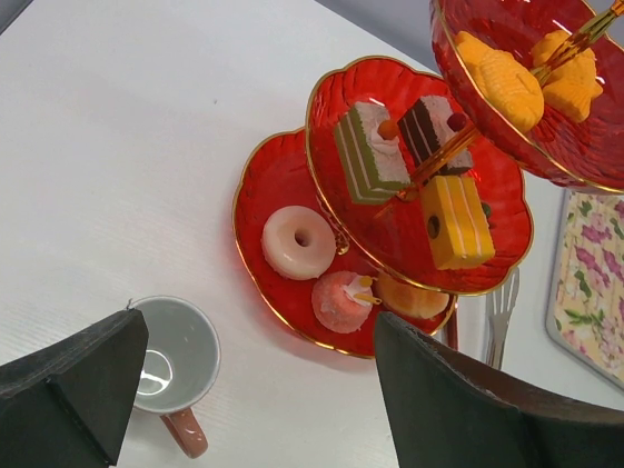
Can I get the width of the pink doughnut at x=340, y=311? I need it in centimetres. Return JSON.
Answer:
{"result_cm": 5.1}
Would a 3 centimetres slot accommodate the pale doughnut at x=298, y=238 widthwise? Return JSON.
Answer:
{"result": false}
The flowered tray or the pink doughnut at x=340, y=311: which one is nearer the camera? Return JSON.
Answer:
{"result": "pink doughnut"}
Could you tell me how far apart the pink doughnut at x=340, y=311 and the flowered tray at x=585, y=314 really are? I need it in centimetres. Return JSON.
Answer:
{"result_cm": 36.2}
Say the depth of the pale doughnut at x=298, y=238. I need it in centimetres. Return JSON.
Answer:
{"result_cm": 39.5}
